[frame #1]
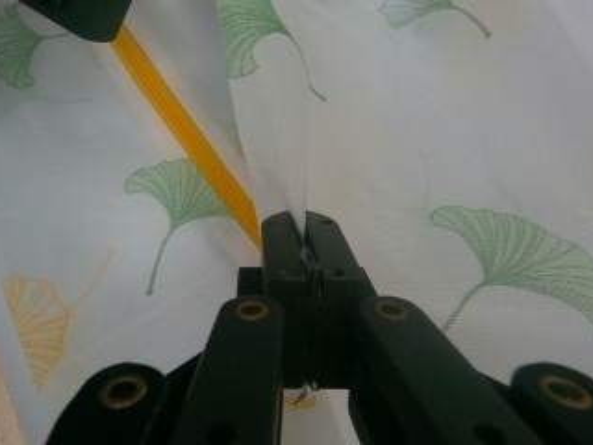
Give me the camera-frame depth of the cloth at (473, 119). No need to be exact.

~189 millimeters

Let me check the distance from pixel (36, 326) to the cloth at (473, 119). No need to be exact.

~200 millimeters

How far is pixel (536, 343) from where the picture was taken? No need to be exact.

~145 millimeters

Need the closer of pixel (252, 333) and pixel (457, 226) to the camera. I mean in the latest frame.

Pixel (252, 333)

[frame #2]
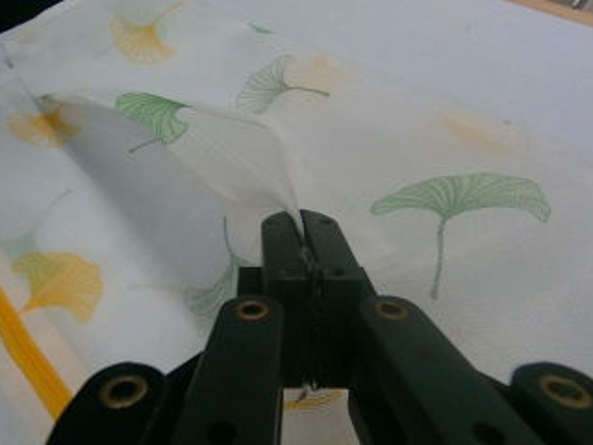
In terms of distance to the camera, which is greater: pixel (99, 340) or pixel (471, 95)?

Pixel (471, 95)

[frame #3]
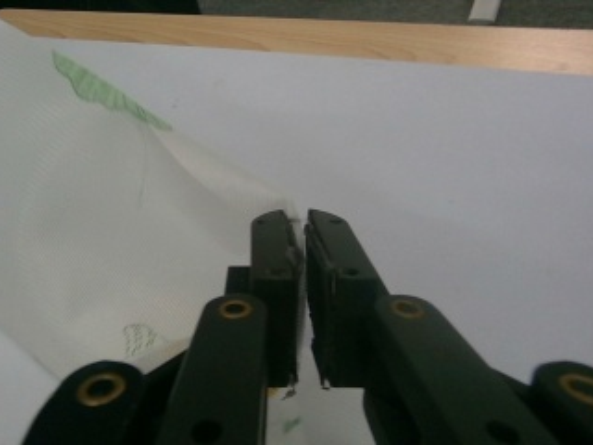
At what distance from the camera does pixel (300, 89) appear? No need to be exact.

~217 millimeters

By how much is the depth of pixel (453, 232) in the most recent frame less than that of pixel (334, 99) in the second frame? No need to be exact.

98 millimeters

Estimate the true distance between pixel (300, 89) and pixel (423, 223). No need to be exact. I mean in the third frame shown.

~101 millimeters

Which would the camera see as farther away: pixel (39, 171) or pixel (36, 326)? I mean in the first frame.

Pixel (39, 171)

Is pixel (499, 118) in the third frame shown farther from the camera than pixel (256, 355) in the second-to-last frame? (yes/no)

Yes

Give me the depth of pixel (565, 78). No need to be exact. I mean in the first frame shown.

~203 millimeters

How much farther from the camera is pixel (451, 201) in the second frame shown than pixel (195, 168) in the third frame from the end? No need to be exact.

40 millimeters

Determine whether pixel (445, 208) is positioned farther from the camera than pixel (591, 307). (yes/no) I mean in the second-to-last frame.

Yes

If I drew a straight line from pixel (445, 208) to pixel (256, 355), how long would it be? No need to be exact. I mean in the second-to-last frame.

~169 millimeters

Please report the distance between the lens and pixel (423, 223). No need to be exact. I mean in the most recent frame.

~164 millimeters

